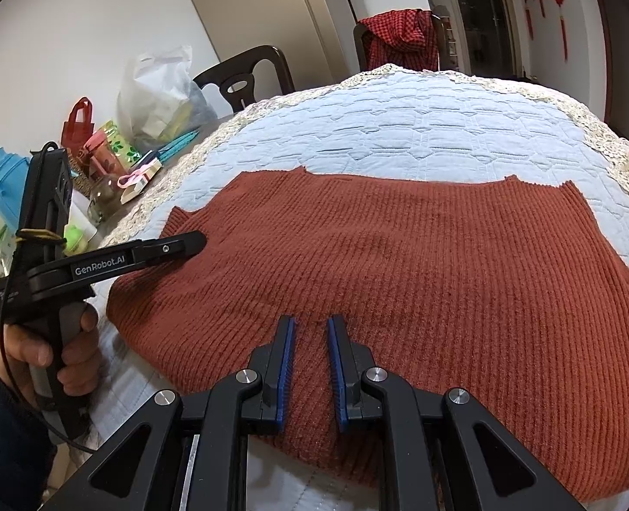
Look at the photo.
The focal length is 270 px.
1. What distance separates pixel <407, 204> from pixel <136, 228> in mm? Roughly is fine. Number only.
345
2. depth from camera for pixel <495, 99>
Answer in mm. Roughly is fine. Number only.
284
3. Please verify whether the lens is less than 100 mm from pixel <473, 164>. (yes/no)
No.
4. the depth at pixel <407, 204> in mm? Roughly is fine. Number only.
172
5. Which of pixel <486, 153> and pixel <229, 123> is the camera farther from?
pixel <229, 123>
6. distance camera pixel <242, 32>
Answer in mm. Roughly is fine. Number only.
890
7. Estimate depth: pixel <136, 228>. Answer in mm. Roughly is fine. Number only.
317
